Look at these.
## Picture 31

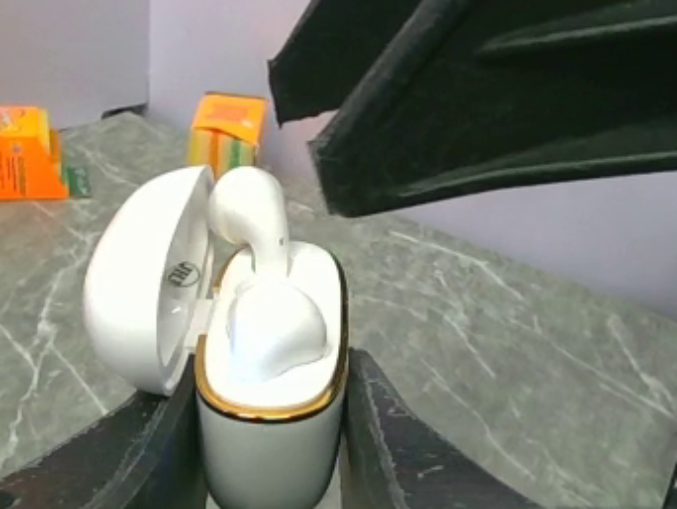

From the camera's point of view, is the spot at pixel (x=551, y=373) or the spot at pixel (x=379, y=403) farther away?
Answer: The spot at pixel (x=551, y=373), I'd say.
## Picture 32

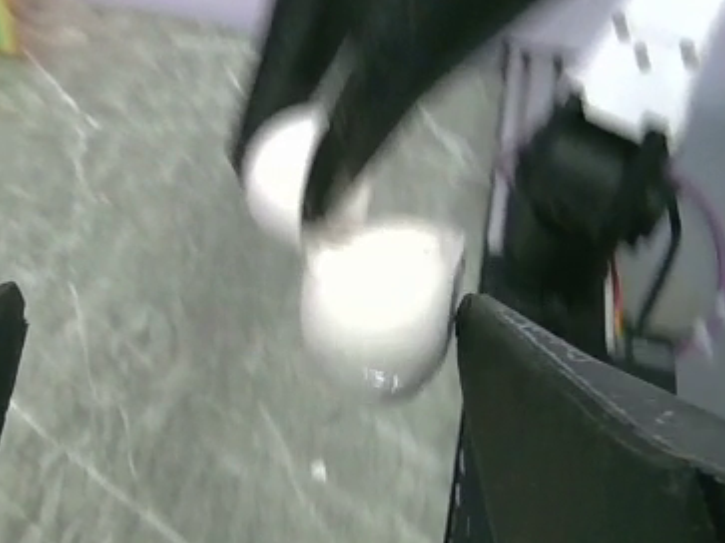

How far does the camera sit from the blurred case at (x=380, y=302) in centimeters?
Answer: Maybe 11.8 centimeters.
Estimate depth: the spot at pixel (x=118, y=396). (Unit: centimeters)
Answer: Depth: 45.9 centimeters.
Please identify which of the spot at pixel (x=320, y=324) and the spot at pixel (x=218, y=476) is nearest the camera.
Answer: The spot at pixel (x=320, y=324) is closer.
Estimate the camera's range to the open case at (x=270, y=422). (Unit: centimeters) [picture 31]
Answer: The open case at (x=270, y=422) sits about 10.5 centimeters away.
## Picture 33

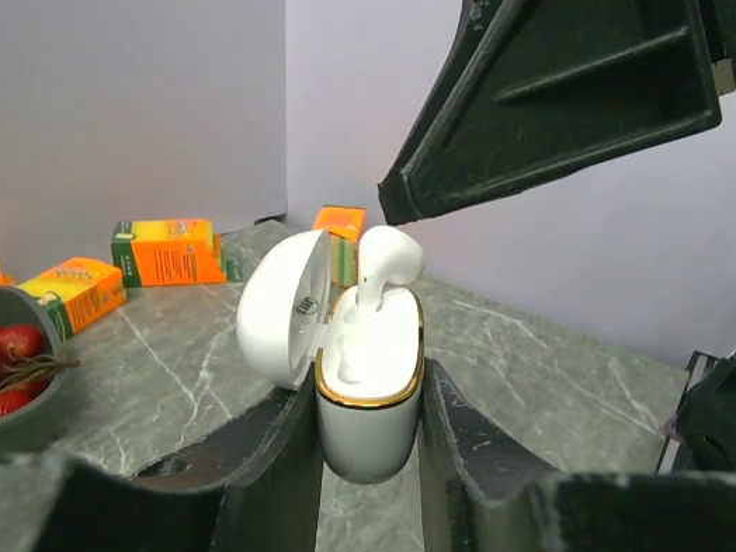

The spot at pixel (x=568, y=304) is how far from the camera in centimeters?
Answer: Somewhere near 75.6 centimeters.
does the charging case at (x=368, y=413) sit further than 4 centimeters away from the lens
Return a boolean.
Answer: true
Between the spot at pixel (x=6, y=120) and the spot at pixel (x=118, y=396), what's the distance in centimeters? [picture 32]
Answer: Looks like 28.9 centimeters.
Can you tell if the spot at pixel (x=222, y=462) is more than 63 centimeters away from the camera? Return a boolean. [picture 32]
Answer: false
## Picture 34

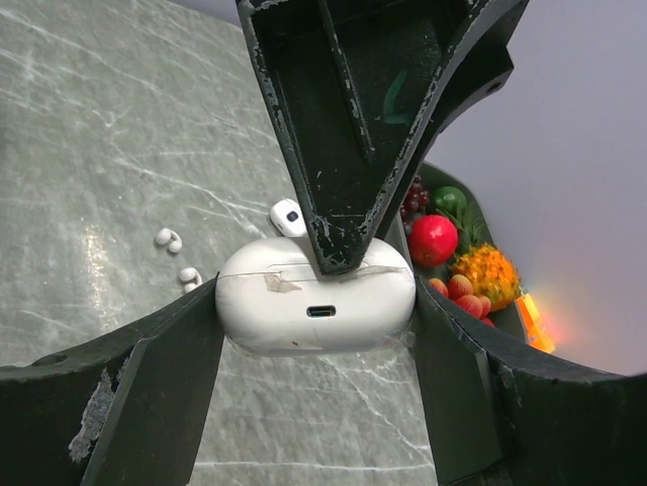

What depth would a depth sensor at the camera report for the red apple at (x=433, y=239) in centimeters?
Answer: Roughly 60.6 centimeters from the viewpoint.
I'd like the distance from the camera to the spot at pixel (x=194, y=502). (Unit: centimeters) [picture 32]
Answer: The depth is 42.3 centimeters.
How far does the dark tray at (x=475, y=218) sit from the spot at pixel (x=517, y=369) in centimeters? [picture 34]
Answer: Straight line: 70.8 centimeters.
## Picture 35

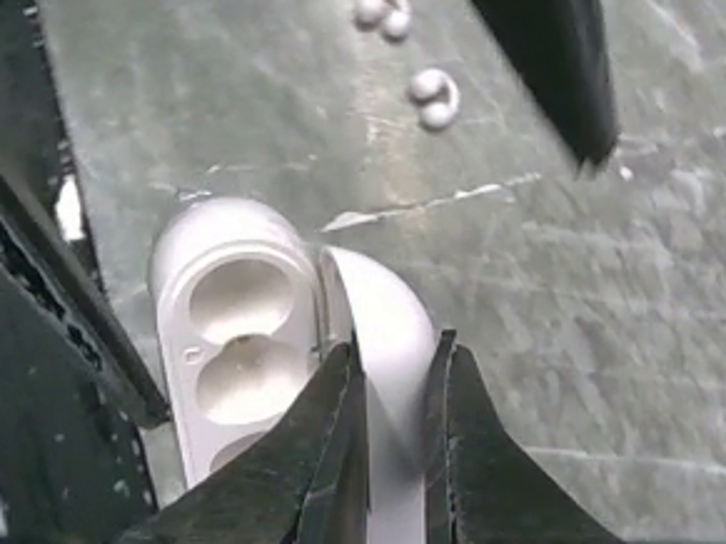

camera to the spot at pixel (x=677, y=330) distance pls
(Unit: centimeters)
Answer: About 47.6 centimeters from the camera.
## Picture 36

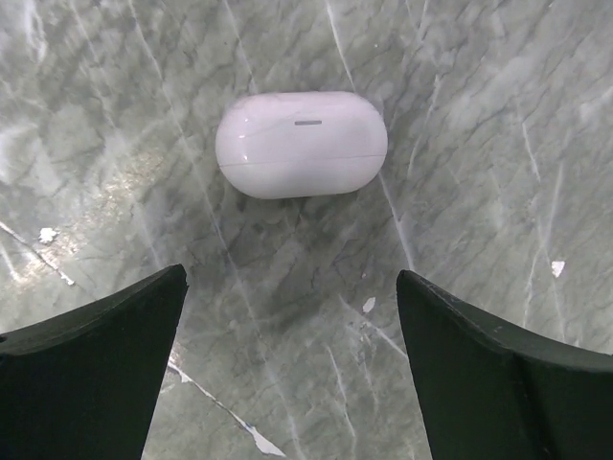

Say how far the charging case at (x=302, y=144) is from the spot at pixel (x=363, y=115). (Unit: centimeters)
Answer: It comes to 2.7 centimeters.
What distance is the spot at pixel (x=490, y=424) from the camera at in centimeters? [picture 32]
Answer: Roughly 12.8 centimeters from the viewpoint.
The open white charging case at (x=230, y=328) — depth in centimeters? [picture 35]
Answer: The camera is 14.4 centimeters from the open white charging case at (x=230, y=328).
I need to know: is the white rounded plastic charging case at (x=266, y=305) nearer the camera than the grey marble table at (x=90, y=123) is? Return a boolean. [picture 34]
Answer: true
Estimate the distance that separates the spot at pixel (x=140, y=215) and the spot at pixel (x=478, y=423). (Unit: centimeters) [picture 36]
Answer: My estimate is 13.8 centimeters.
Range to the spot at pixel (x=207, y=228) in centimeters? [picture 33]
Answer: It's about 77.6 centimeters away.
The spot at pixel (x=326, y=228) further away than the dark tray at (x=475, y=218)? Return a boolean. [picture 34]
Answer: false
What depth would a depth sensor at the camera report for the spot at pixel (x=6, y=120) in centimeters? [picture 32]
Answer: Somewhere near 60.9 centimeters.
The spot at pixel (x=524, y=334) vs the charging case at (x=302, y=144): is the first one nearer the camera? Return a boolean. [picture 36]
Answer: true
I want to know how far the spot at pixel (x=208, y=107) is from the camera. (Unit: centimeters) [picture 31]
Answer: It's 79.2 centimeters away.
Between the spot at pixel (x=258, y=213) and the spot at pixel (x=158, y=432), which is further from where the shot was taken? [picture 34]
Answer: the spot at pixel (x=258, y=213)
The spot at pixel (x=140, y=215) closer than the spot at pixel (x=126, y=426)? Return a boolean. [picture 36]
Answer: false
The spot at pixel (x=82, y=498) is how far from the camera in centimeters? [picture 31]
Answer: Roughly 7.6 centimeters.
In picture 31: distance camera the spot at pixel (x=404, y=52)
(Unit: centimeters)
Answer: Approximately 12.5 centimeters.
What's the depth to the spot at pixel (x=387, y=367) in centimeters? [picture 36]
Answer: Approximately 19.1 centimeters.
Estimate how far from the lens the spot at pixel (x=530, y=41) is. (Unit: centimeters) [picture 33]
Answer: Looks like 14.3 centimeters.
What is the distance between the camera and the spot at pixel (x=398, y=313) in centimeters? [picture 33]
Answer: The depth is 13.2 centimeters.
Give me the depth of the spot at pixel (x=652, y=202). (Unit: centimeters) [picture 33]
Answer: 64.8 centimeters.
